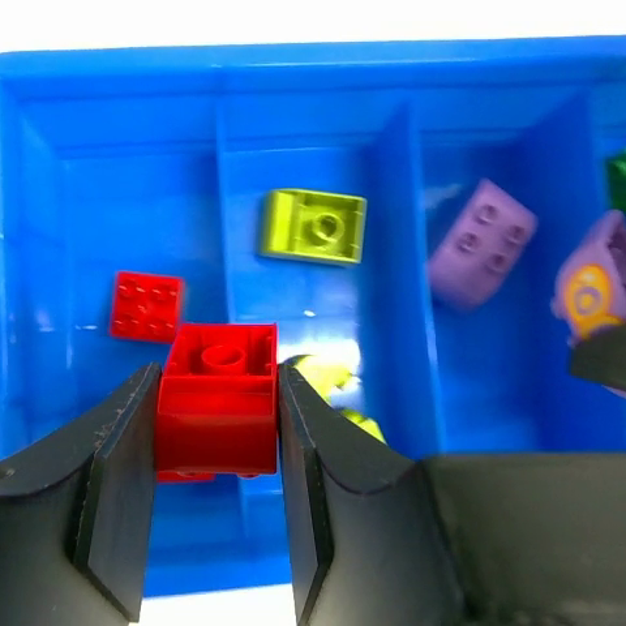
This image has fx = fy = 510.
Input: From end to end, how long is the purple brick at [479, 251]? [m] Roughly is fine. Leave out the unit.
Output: 0.06
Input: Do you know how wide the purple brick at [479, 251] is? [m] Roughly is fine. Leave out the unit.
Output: 0.03
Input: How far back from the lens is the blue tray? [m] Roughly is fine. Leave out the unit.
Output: 0.27
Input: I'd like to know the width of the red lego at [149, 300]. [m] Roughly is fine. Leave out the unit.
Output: 0.03
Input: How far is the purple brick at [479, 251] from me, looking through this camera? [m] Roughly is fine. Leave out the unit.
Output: 0.23
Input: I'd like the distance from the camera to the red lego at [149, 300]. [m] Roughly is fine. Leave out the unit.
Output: 0.24
